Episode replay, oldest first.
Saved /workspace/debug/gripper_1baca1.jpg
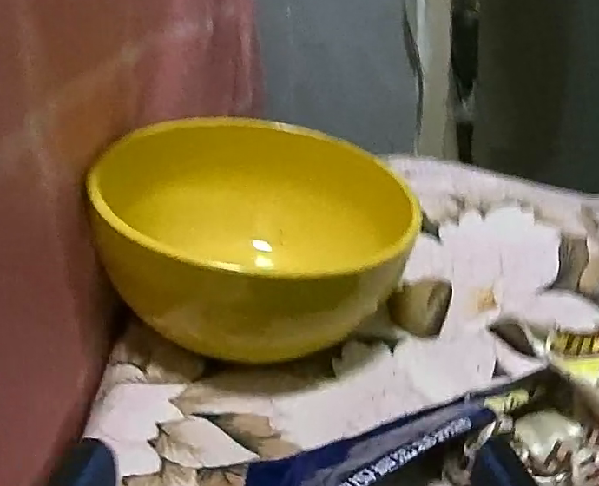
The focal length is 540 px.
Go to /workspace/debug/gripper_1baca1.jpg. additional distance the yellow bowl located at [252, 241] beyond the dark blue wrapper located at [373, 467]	149 millimetres
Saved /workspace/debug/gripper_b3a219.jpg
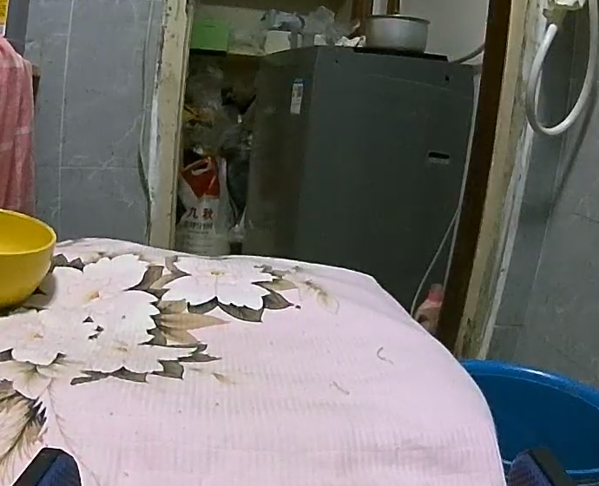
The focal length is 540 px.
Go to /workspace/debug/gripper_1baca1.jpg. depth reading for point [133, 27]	225 millimetres
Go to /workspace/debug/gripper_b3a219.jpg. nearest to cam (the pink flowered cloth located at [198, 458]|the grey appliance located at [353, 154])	the pink flowered cloth
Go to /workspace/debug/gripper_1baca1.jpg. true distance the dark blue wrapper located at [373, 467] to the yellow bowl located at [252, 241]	167 millimetres
